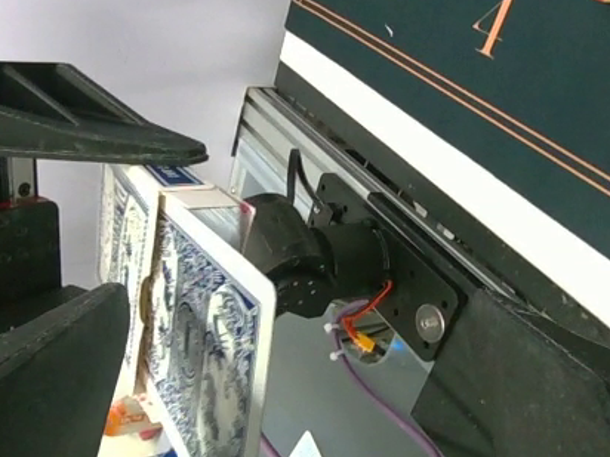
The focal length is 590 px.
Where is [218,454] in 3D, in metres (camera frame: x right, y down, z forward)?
(-0.019, 0.049, 0.127)

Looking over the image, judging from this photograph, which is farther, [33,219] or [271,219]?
[271,219]

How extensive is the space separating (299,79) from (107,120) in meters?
0.432

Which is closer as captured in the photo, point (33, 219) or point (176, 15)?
point (33, 219)

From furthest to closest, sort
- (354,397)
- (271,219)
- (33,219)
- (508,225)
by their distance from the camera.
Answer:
1. (354,397)
2. (271,219)
3. (508,225)
4. (33,219)

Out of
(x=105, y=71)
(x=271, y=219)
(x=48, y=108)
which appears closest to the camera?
(x=48, y=108)

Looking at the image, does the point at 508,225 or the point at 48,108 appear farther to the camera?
the point at 508,225

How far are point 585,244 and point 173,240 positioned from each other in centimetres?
27.9

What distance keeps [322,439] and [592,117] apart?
0.417 m

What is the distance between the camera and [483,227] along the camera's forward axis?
1.366 feet

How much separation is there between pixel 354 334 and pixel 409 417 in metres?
0.082

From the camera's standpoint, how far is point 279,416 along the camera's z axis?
2.221ft

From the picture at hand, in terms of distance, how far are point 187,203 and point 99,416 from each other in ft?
0.183

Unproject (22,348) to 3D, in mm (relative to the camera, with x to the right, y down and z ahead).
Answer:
(-47, 20, 97)

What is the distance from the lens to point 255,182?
69.5cm

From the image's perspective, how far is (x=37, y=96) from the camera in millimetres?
198

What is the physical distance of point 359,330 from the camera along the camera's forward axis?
523 millimetres

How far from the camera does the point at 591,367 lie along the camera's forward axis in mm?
91

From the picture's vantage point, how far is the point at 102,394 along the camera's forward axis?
0.128m

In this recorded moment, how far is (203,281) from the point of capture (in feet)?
0.456

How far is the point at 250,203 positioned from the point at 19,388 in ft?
1.160

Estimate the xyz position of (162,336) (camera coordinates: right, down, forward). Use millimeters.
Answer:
(-40, 30, 165)

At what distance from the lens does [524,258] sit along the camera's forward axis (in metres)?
0.387
